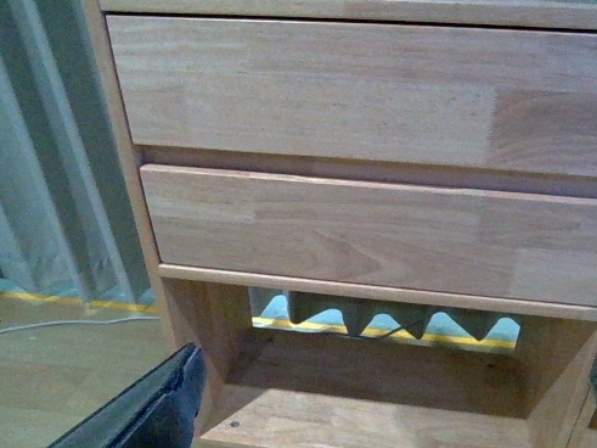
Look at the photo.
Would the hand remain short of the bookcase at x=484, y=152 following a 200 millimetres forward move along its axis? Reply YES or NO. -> YES
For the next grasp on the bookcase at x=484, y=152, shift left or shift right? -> right
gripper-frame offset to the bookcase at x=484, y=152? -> right by 121 millimetres / down by 75 millimetres / forward by 391 millimetres
